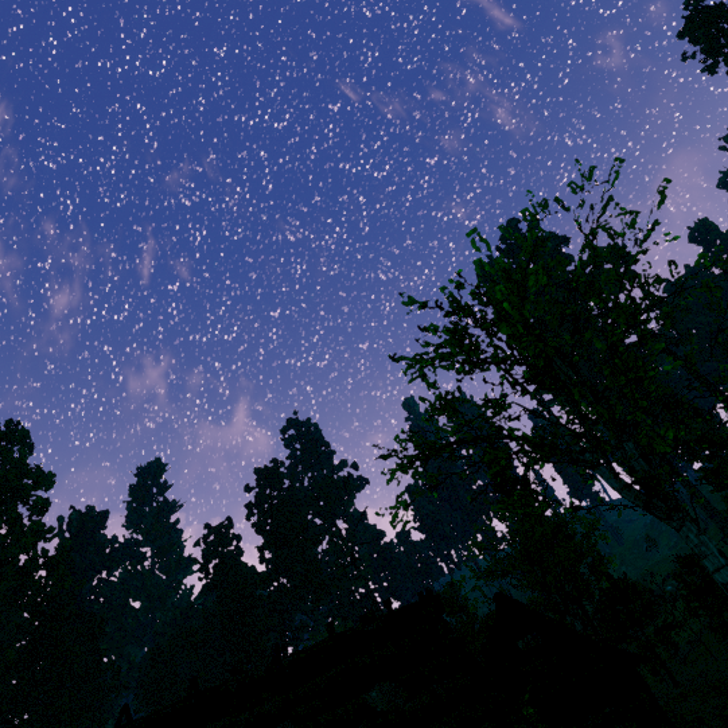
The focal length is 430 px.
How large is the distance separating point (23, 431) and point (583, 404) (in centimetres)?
7864

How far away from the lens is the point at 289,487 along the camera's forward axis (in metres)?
76.1

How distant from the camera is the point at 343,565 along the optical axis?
6712cm

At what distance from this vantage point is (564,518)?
30997mm

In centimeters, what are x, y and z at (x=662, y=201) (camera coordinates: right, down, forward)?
(876, -476, 1196)

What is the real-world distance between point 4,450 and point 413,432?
69344mm

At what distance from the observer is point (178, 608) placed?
82906mm

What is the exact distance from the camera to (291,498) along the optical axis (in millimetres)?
73655

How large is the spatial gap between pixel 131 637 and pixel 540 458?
9959 cm

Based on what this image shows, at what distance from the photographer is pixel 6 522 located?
2215 inches

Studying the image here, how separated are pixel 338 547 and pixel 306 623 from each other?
53.5 feet

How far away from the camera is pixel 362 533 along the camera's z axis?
261 feet

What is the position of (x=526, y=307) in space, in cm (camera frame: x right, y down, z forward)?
(731, -253, 1878)

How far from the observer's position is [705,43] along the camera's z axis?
5345cm

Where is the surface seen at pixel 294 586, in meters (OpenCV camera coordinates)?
(-10.16, 32.88, 66.53)

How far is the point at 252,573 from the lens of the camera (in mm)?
67165
